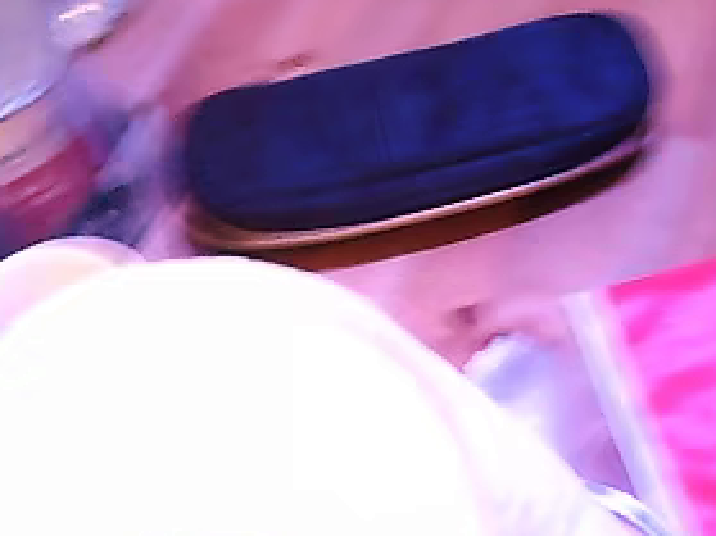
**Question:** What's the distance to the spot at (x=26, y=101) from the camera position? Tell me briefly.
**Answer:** About 19.5 inches from the camera.

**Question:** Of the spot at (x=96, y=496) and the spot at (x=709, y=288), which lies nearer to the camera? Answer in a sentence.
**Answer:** The closer one is the spot at (x=96, y=496).

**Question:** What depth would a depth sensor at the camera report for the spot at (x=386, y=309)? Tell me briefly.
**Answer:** Maybe 21.4 inches.

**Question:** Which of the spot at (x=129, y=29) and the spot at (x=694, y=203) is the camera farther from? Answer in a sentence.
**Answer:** The spot at (x=129, y=29) is farther.

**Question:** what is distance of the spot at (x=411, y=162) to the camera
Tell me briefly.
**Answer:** Estimated at 21.3 inches.

